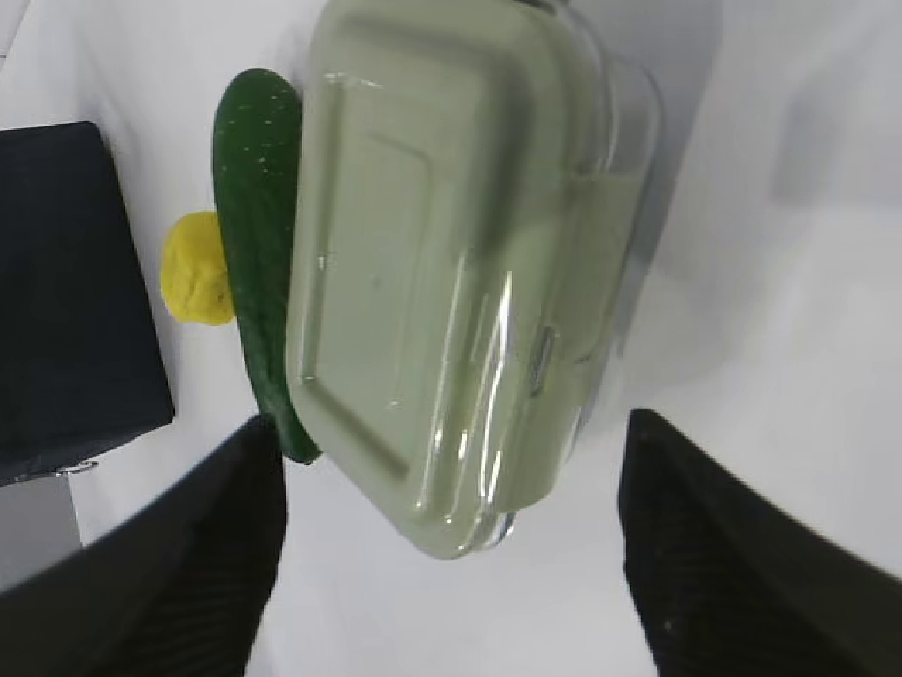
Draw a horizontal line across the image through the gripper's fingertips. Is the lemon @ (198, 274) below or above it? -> In the image, the lemon @ (198, 274) is above the gripper's fingertips.
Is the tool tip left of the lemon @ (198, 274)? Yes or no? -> no
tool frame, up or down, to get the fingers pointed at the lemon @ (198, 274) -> It's down.
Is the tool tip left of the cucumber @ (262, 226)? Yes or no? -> no
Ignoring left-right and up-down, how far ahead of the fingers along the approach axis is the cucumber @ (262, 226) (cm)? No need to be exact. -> Still 17 cm.
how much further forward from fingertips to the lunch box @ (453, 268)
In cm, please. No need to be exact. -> 4 cm in the pointing direction.
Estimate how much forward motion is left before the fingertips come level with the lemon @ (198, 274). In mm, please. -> Estimated 218 mm.
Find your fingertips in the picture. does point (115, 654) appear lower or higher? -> Point (115, 654) is lower in the picture.
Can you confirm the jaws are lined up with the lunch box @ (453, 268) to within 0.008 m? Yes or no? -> no
